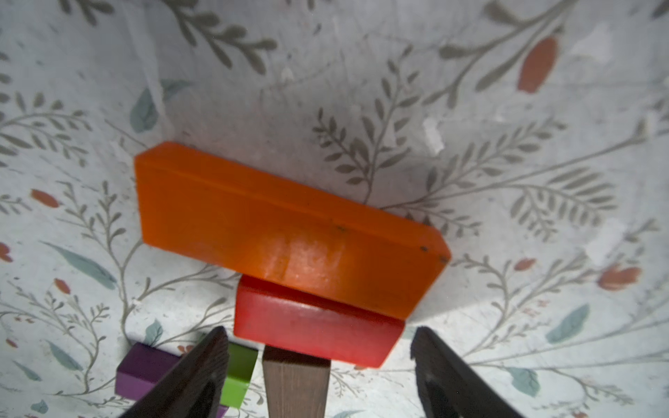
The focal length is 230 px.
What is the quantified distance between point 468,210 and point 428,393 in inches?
2.46

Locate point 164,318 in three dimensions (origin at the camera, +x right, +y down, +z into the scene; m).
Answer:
(-0.078, 0.052, 0.115)

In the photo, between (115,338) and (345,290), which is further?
(115,338)

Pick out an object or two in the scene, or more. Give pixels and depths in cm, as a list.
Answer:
- red block [314, 325]: 8.6 cm

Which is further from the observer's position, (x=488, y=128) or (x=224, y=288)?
(x=224, y=288)

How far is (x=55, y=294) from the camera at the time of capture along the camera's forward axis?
4.47 inches

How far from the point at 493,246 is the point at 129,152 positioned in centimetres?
12.3

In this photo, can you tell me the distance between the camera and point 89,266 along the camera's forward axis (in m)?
0.101

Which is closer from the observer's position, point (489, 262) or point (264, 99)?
point (264, 99)

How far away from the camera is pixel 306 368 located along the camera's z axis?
3.97 inches

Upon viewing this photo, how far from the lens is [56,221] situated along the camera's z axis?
9.1cm

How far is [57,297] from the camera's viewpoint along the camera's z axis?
0.376ft

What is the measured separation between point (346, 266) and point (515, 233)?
5.7 centimetres

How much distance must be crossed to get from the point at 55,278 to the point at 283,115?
13.2 centimetres

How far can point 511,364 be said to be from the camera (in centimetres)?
11.1

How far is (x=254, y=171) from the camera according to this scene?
7.0 centimetres

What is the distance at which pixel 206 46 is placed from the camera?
58 mm

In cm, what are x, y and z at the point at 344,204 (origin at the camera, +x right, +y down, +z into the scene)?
(0.6, 0.0, 7.0)
